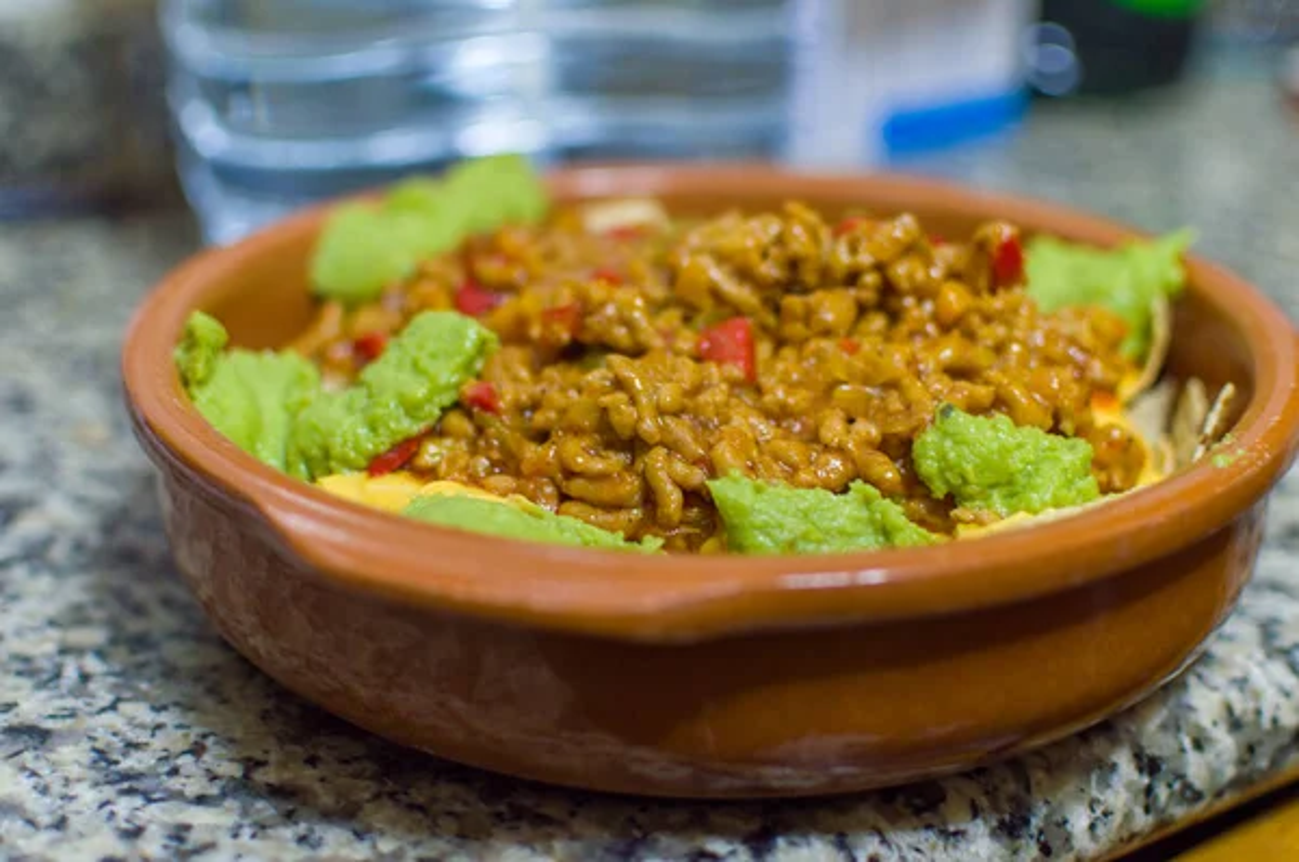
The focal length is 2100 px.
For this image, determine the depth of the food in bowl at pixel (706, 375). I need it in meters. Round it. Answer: 0.30 m or so.
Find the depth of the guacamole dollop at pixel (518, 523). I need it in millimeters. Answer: It's 267 mm away.
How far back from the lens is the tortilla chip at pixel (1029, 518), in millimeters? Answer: Depth: 281 mm.
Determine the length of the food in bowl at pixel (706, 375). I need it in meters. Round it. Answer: Roughly 0.15 m at its longest.
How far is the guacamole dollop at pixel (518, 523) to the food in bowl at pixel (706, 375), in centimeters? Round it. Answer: The distance is about 5 cm.
